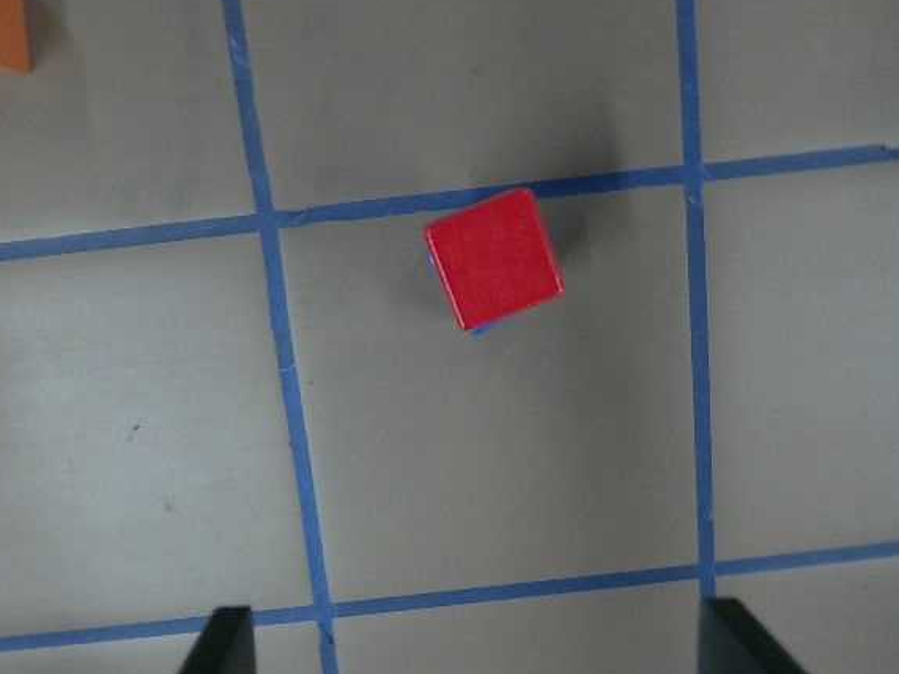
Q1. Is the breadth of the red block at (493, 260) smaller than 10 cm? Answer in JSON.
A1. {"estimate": true}

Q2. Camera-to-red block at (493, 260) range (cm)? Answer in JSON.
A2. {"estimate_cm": 31.8}

